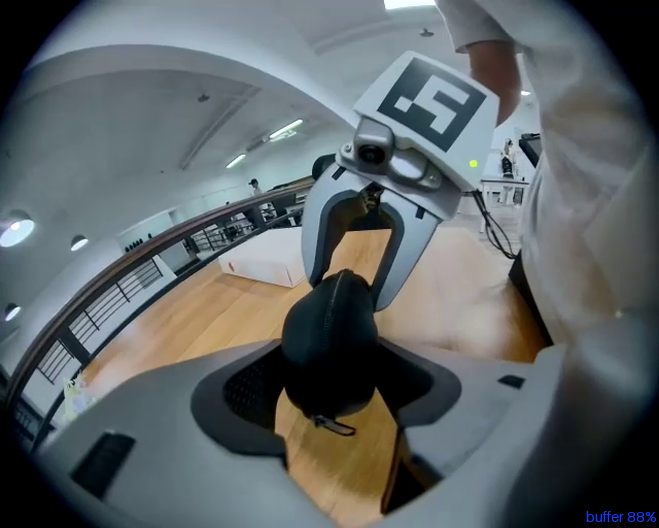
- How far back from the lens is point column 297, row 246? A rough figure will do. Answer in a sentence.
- Its depth is about 35 cm.
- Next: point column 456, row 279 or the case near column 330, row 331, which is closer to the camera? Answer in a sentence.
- The case near column 330, row 331 is closest.
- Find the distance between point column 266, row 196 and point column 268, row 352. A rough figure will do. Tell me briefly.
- Roughly 117 cm.
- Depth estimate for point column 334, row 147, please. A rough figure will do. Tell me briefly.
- About 363 cm from the camera.
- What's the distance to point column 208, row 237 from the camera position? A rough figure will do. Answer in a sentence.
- It's 387 cm away.
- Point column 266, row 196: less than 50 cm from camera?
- no
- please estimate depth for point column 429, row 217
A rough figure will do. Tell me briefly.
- Around 10 cm.
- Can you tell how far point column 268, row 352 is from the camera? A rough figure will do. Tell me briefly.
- Close to 8 cm.
